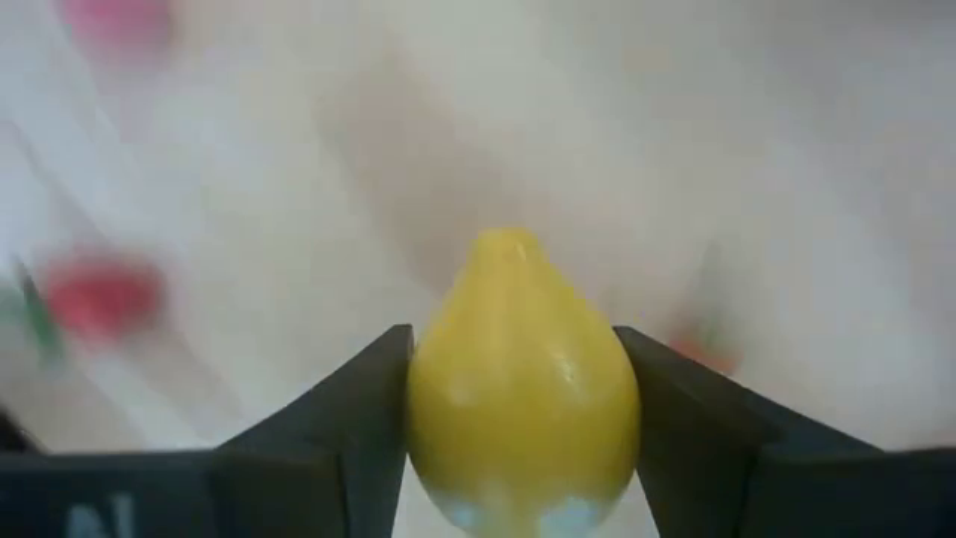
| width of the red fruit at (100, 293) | 4 centimetres |
